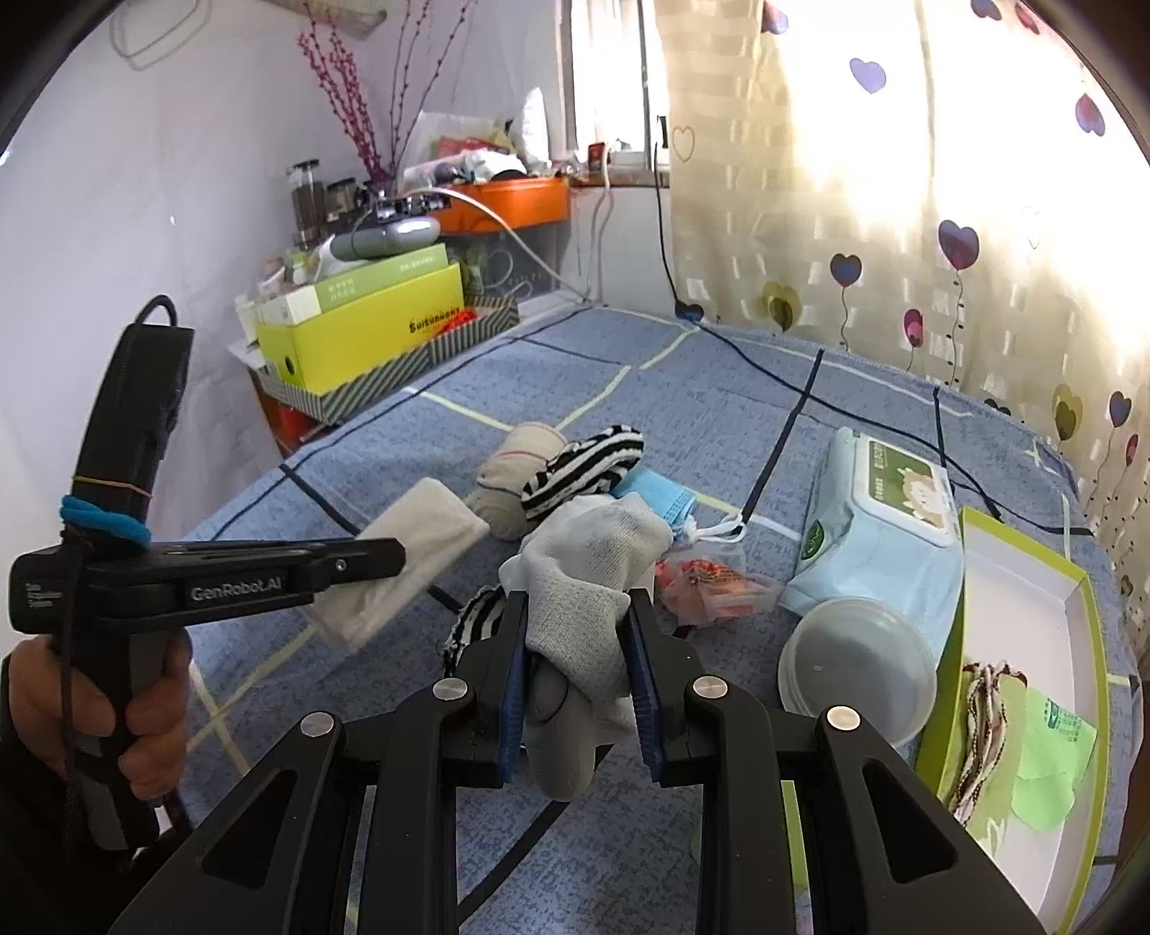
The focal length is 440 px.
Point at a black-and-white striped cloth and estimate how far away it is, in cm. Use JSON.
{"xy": [593, 465], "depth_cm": 22.7}
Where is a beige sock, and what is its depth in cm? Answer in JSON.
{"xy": [529, 446], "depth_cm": 27.5}
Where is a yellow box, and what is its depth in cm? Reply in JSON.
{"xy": [337, 345], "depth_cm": 45.1}
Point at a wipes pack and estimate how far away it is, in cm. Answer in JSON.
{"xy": [880, 537], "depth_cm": 17.4}
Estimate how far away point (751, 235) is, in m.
0.468
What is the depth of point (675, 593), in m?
0.211
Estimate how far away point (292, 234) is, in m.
0.777
